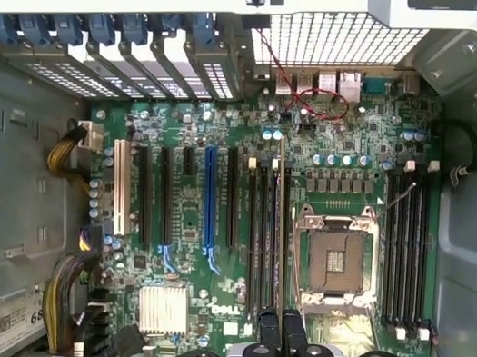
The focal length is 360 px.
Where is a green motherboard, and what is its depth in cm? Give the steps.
Position in the image: (233, 182)
Edges: (103, 239), (437, 218)
Span in pixels = sqrt((437 - 103)**2 + (239 - 218)**2) = 335 px
Real span ~ 30.5 cm
Distance from the camera = focal length * real span / span in pixels = 360 * 30.5 / 335 = 32.8 cm
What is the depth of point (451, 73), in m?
0.236
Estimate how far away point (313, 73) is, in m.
0.294
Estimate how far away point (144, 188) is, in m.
0.325
